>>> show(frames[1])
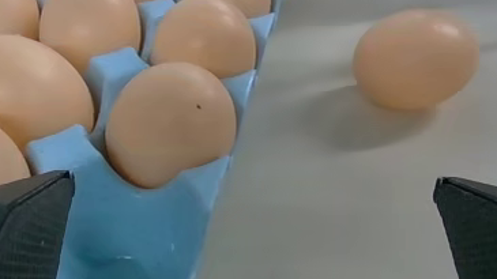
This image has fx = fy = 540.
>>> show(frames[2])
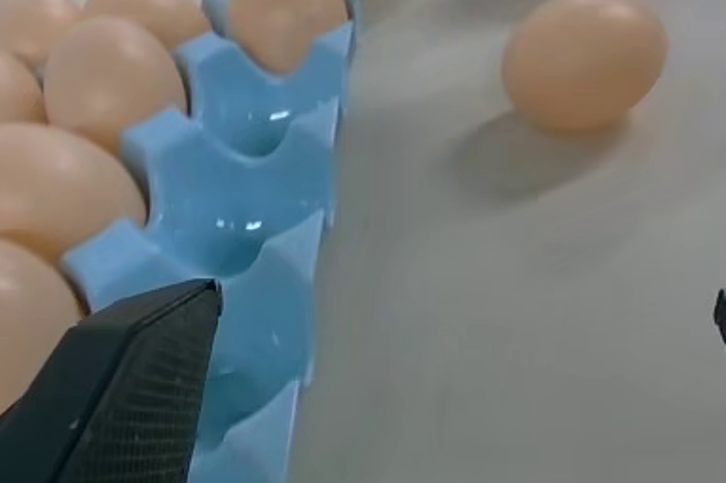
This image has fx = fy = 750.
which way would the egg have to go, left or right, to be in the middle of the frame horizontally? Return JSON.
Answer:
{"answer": "left"}
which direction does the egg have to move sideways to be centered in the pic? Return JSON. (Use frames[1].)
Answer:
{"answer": "right"}
